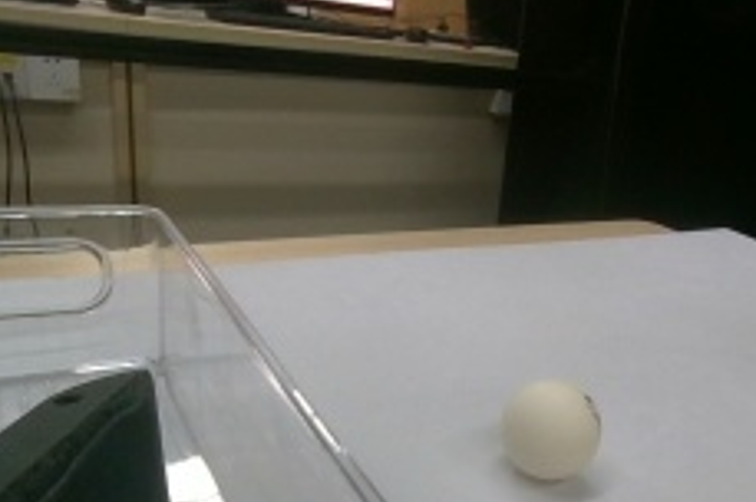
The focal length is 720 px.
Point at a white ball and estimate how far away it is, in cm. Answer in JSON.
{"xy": [552, 424], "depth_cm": 27.2}
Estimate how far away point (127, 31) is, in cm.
127.1
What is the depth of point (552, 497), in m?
0.283
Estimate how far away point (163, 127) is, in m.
1.437
